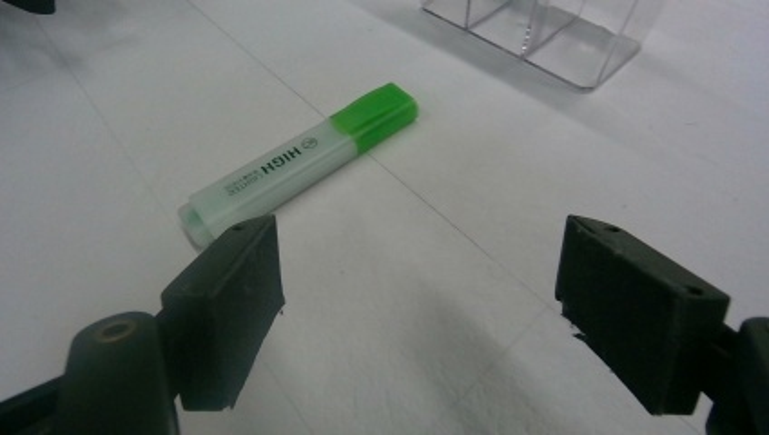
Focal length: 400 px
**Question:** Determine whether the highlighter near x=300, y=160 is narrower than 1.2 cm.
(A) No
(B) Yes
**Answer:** A

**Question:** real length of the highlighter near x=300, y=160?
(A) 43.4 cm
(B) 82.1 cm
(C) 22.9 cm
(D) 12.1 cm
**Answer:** D

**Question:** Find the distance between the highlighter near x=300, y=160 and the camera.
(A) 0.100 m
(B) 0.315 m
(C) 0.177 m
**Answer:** C

